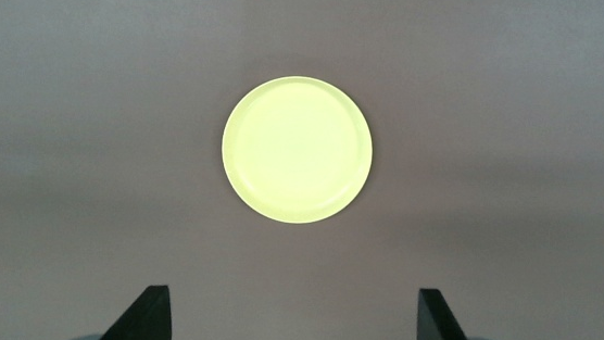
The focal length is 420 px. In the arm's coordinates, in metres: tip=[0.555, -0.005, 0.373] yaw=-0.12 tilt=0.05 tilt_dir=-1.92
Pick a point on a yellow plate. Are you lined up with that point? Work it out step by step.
Yellow plate: at (296, 138)
Spot straight below the gripper: (318, 145)
Error right in the image: about -0.027 m
Error up in the image: about 0.009 m
Image right, in the arm's axes = (cos(yaw), sin(yaw)) = (cos(-0.12), sin(-0.12)) = (0.993, -0.120)
Image up, in the arm's axes = (-sin(yaw), cos(yaw)) = (0.120, 0.993)
Move = error right * image right + error up * image up = -0.027 * (0.993, -0.120) + 0.009 * (0.120, 0.993) = (-0.026, 0.012) m
New position = tip + move = (0.555, -0.005) + (-0.026, 0.012) = (0.529, 0.007) m
Length of the move = sqrt((-0.026)^2 + 0.012^2) = 0.029 m
Lined up (within 0.02 m)? 0.029 >= 0.02, so no
